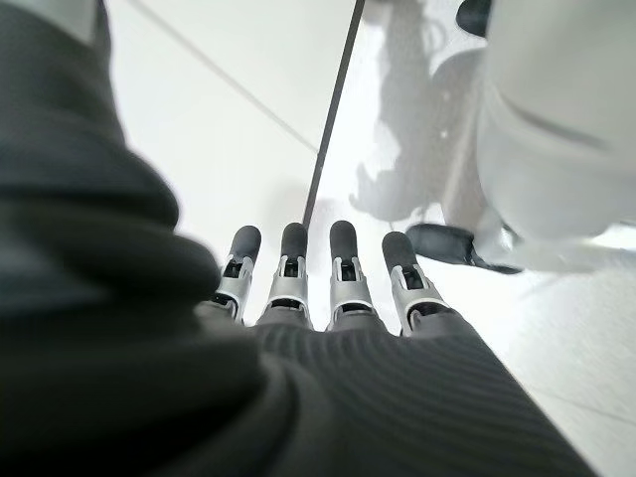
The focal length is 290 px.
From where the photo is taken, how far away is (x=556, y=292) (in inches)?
16.62

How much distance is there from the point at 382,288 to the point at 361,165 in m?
0.23

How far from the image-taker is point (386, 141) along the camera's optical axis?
0.53 m

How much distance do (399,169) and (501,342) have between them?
0.32 metres

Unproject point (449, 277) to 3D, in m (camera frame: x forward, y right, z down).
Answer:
(0.482, 0.258, 0.060)

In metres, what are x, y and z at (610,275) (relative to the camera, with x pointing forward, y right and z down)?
(0.398, 0.443, 0.048)

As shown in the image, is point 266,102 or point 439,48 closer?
point 266,102

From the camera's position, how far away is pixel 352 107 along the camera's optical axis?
54.7 cm

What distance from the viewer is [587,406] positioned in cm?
39.6

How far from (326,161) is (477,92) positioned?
0.875 ft

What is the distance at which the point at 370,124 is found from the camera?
0.54m

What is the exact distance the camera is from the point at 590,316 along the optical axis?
40.3cm

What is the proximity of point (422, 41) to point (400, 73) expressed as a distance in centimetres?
6.2

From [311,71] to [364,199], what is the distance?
0.23 m

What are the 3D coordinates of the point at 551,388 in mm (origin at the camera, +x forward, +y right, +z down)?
(418, 376, 214)

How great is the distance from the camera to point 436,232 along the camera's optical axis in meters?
0.47

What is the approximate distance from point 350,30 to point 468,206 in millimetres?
351

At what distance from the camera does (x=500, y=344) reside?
451 millimetres

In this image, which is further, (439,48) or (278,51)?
(439,48)

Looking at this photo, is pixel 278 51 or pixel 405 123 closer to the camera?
pixel 278 51

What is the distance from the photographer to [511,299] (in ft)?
1.47
